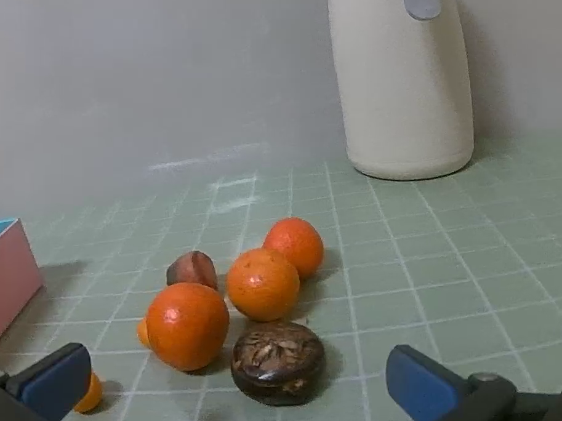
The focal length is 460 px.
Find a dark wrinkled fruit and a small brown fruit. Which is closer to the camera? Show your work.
Dark wrinkled fruit: at (276, 359), depth ≈ 18.4 cm
Small brown fruit: at (194, 268), depth ≈ 26.7 cm
Depths: 18.4 < 26.7
Closer to the camera: dark wrinkled fruit
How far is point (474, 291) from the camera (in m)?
0.227
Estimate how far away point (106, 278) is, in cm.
33.5
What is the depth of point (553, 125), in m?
0.451
